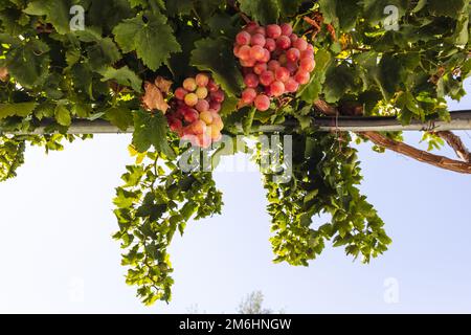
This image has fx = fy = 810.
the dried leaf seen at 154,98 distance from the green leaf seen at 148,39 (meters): 0.139
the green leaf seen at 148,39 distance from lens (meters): 1.185
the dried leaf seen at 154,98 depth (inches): 51.2
